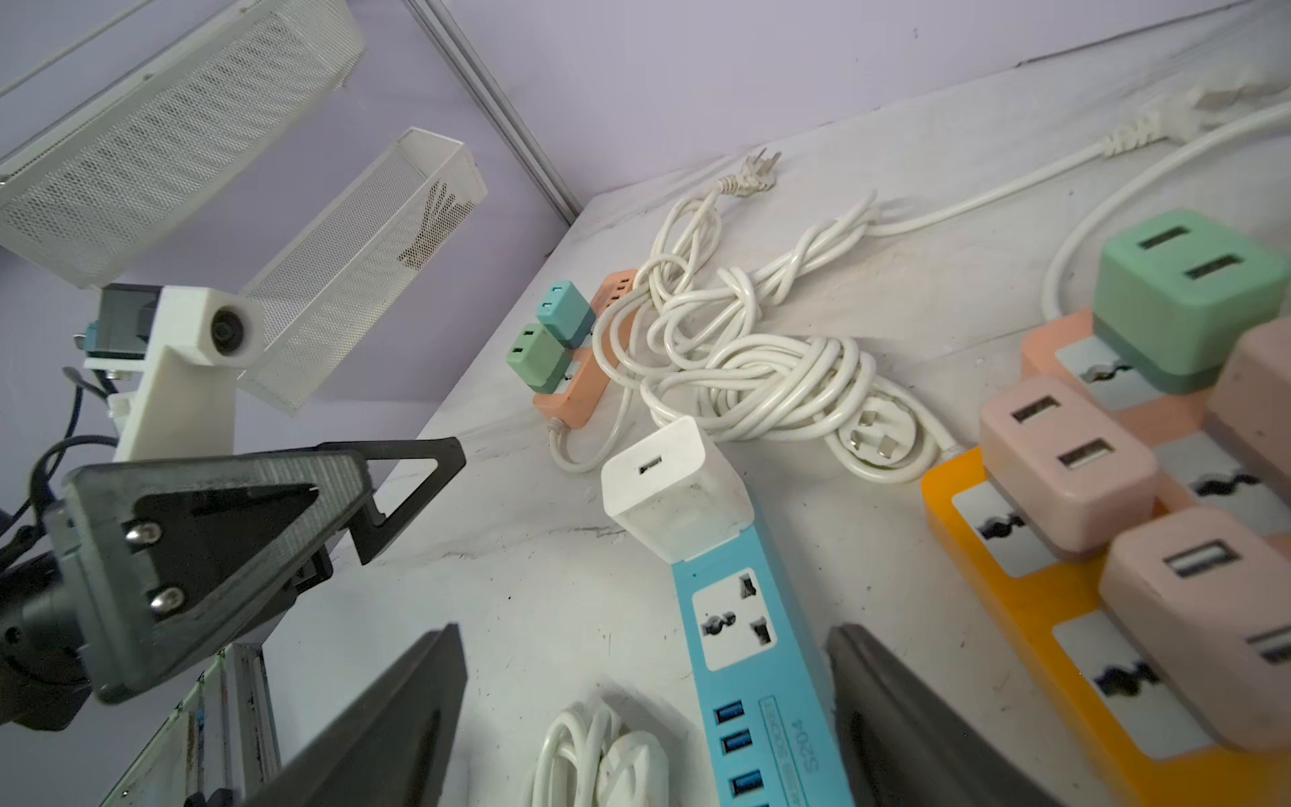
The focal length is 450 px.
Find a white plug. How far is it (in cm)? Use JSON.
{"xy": [674, 494], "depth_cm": 20.1}
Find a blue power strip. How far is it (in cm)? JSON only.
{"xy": [768, 693], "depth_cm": 18.1}
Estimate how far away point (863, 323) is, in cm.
29.9
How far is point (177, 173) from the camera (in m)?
0.41
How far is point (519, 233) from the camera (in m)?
0.75
